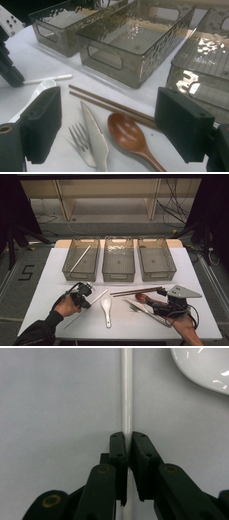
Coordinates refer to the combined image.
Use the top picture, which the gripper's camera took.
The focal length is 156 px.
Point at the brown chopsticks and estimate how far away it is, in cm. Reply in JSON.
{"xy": [111, 104], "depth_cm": 27.3}
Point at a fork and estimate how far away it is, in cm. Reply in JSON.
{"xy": [81, 140], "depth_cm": 22.8}
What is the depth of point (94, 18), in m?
0.390
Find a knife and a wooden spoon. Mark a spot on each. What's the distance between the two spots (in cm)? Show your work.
Knife: pixel (97, 133), depth ≈ 21.8 cm
Wooden spoon: pixel (132, 138), depth ≈ 20.6 cm
Gap across the image ≈ 4.7 cm
Depth gap = 21.8 - 20.6 = 1.2 cm
Total distance = √(gap across the image² + depth gap²) = √(4.7² + 1.2²) = 4.9 cm
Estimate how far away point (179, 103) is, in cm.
7.7
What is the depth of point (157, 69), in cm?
32.6
